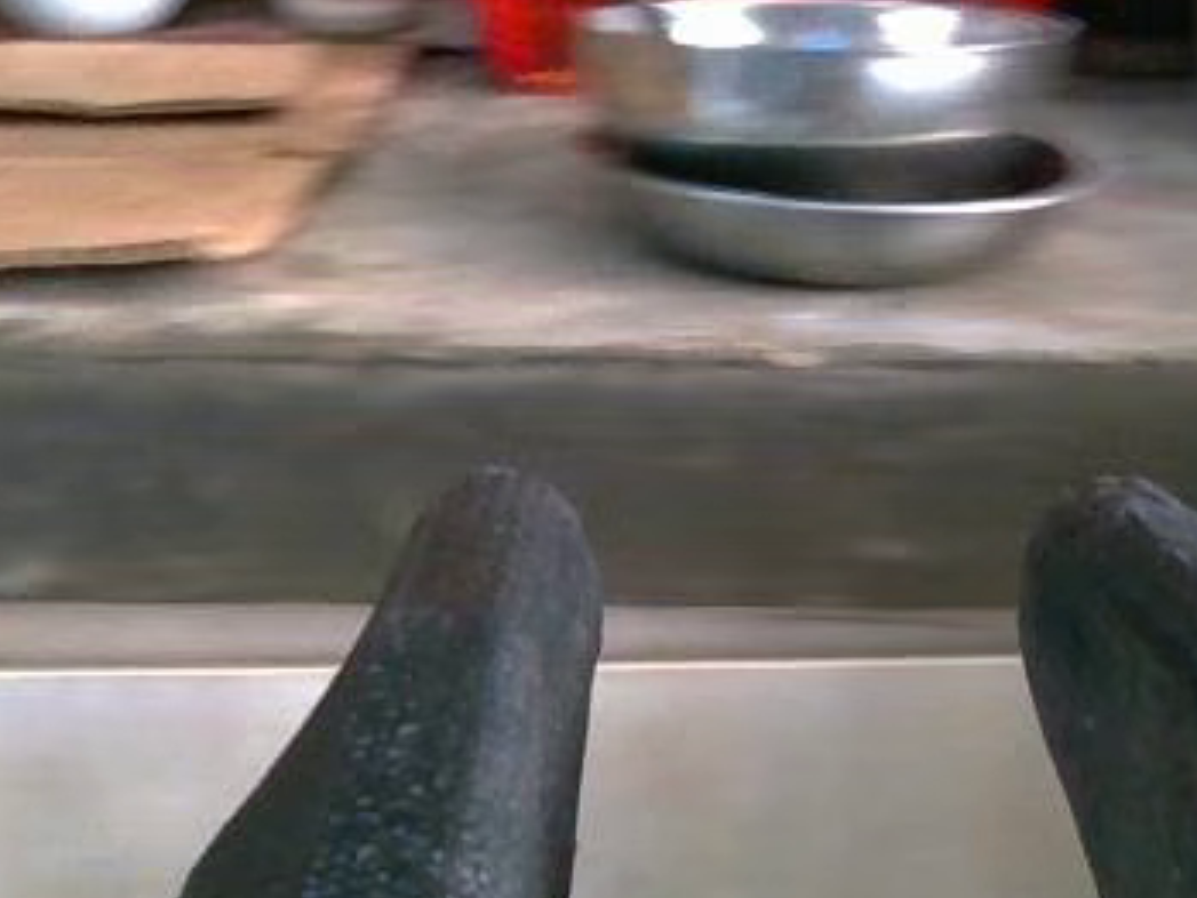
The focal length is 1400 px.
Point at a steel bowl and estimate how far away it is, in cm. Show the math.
Position in the image: (766, 238)
Endpoints: (645, 231), (1053, 211)
Span in the image = √((1053 - 645)² + (231 - 211)²) = 408 px
Real span ≈ 11.5 cm
Depth = focal length · real span / span in the image = 1400 · 11.5 / 408 = 39.5 cm
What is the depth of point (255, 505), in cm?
36.0
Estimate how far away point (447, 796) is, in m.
0.063
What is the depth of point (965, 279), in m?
0.404
